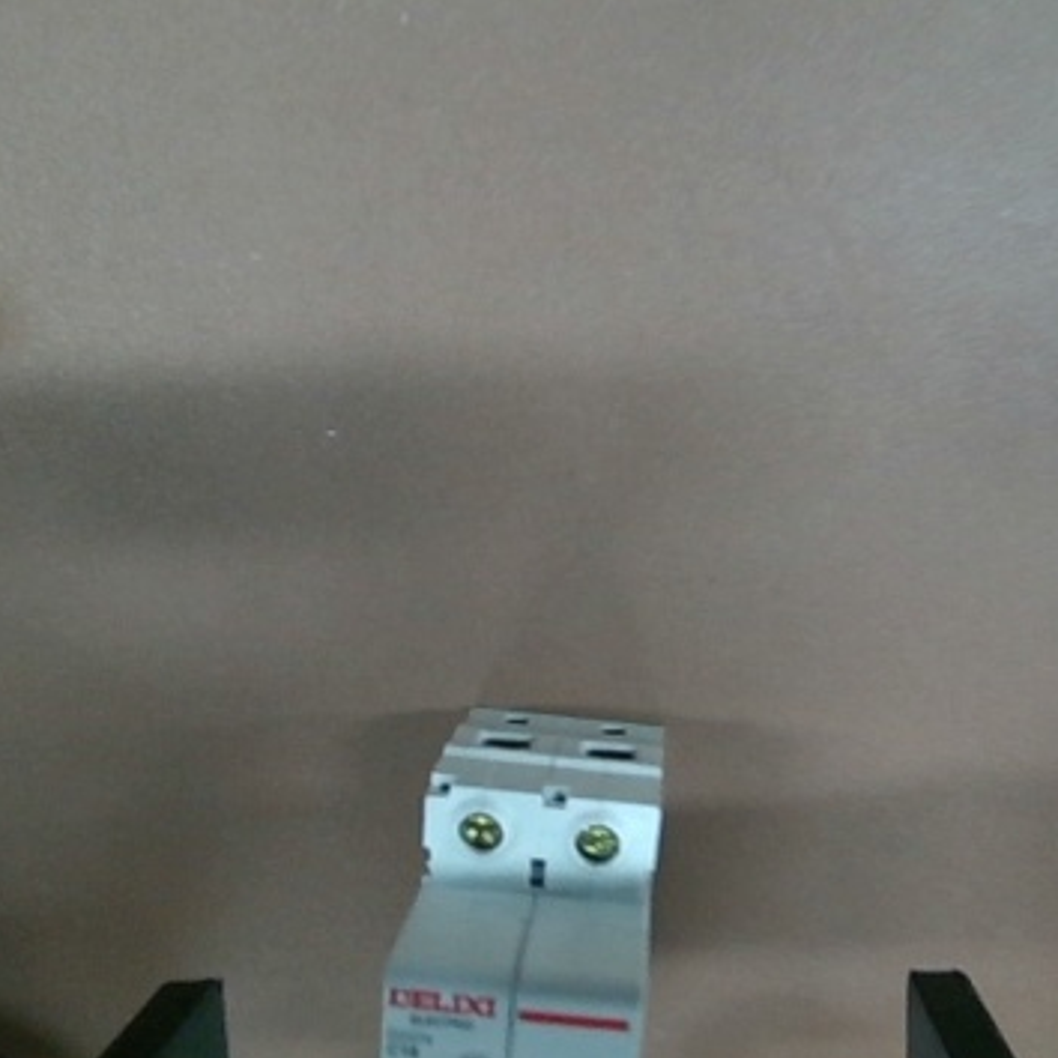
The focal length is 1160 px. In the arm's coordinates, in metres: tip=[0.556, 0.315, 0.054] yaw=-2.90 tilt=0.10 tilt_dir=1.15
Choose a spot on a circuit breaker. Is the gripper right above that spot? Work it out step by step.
Circuit breaker: pixel (524, 1005)
Spot straight below the gripper: (568, 996)
Offset right in the image ≈ -0.005 m
Offset up in the image ≈ 0.002 m
Image right, in the arm's axes = (cos(yaw), sin(yaw)) = (cos(-2.90), sin(-2.90)) = (-0.971, -0.239)
Image up, in the arm's axes = (-sin(yaw), cos(yaw)) = (0.239, -0.971)
Move = offset right · image right + offset up · image up = -0.005 · (-0.971, -0.239) + 0.002 · (0.239, -0.971) = (0.005, -0.001) m
Goal = tip + move = (0.556, 0.315) + (0.005, -0.001) = (0.561, 0.314) m
Length of the move = √(0.005² + (-0.001)²) = 0.005 m
Lined up (within 0.02 m)? 0.005 < 0.02, so yes
